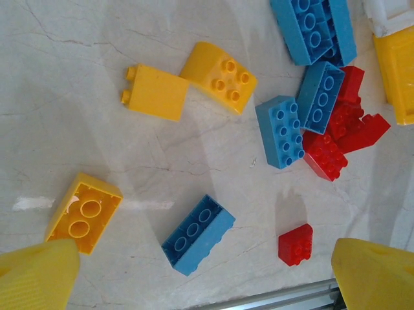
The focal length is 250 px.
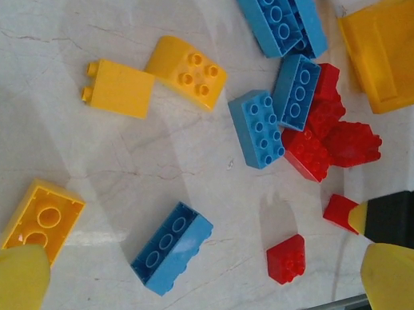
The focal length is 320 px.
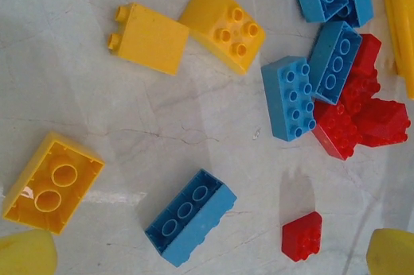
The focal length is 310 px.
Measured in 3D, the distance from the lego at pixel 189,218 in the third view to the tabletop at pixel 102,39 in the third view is 0.128 m.
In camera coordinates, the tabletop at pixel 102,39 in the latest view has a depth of 0.183 m.
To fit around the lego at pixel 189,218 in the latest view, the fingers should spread 0.037 m.
